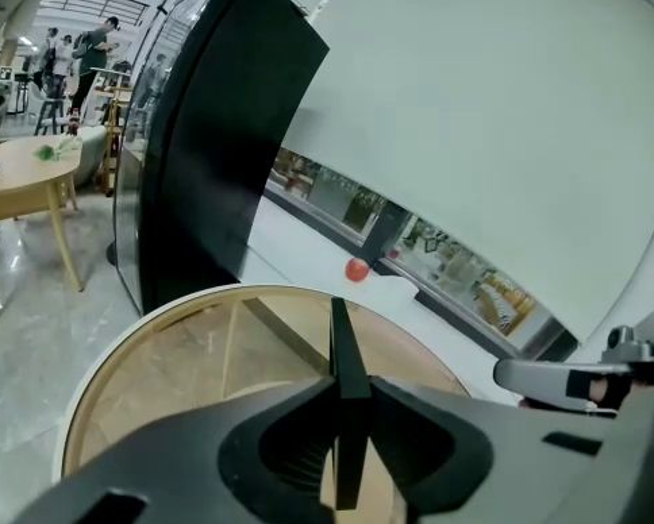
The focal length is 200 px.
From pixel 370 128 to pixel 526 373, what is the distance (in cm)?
81.2

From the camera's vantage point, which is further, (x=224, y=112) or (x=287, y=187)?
(x=287, y=187)

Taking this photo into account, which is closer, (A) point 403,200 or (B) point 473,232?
(B) point 473,232

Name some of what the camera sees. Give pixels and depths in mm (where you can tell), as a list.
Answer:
- tall black panel [211,165]: 495 mm
- table [164,354]

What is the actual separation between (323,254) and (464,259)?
621mm

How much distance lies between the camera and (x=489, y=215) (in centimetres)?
52.0

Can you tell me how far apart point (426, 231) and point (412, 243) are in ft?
0.280

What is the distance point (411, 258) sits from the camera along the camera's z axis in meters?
0.918

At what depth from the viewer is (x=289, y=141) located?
2.812ft

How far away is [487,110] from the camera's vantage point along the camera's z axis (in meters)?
0.461

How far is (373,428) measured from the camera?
86mm

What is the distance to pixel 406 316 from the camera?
642mm

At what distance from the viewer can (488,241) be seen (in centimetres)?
53.3

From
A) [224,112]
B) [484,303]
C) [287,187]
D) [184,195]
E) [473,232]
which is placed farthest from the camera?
[287,187]

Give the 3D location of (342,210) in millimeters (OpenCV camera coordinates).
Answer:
(82, -286, 1102)

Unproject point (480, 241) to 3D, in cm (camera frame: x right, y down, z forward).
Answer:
(48.6, -7.6, 54.7)

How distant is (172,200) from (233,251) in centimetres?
32.2

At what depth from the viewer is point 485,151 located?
1.616ft
